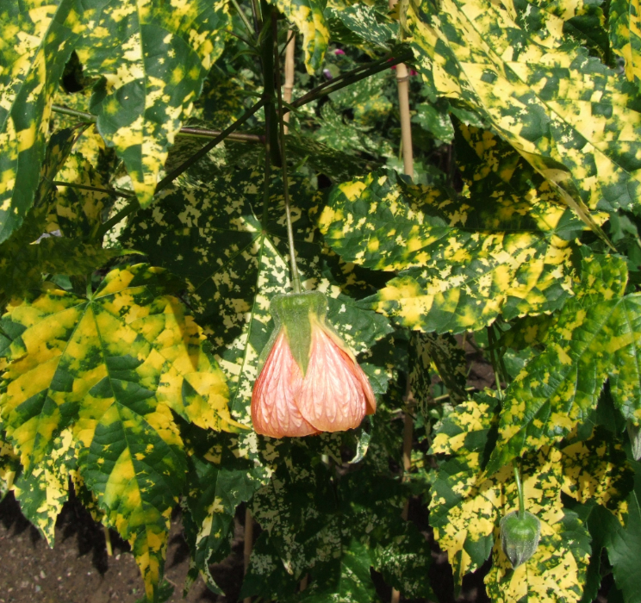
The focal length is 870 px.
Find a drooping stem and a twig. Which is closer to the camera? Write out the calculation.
Drooping stem: at (284, 161), depth ≈ 26.1 cm
Twig: at (180, 133), depth ≈ 29.1 cm
Depths: 26.1 < 29.1
Closer to the camera: drooping stem
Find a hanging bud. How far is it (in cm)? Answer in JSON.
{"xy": [308, 374], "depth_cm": 23.8}
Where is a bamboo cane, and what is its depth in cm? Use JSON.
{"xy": [289, 75], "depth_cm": 37.5}
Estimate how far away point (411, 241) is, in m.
0.251
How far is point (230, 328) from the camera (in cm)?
26.0
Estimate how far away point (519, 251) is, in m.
0.249
